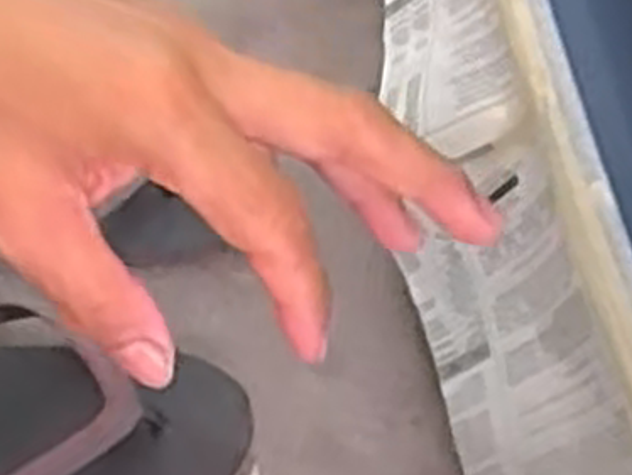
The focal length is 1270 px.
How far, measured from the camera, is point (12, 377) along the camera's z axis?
65.4 cm

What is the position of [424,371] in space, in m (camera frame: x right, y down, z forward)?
(0.057, 0.070, 0.684)

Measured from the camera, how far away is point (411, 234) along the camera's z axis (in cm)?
37.5

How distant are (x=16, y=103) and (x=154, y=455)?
1.226 feet

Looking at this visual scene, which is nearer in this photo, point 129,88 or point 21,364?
point 129,88

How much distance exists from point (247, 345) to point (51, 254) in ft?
1.217

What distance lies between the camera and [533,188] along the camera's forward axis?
58.2 cm

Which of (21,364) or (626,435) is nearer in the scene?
(626,435)

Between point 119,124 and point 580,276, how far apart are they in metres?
0.282

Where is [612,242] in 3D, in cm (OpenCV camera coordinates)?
(11.8, 0.1, 52.4)

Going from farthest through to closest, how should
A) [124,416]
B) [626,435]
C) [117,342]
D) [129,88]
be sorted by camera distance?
[124,416] → [626,435] → [117,342] → [129,88]

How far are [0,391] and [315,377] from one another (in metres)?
0.165

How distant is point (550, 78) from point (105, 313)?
27.1cm

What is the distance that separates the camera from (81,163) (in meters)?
0.315

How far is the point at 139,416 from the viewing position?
0.642 meters

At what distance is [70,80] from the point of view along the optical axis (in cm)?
30.3

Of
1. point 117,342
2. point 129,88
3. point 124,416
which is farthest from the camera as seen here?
point 124,416

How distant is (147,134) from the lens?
30.3 centimetres

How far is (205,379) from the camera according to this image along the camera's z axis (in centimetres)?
67.1

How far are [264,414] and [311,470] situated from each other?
0.122 feet

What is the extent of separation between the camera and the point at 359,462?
67.7 centimetres

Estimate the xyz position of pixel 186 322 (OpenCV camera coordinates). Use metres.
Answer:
(-0.071, 0.046, 0.694)

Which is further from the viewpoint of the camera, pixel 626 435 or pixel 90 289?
pixel 626 435
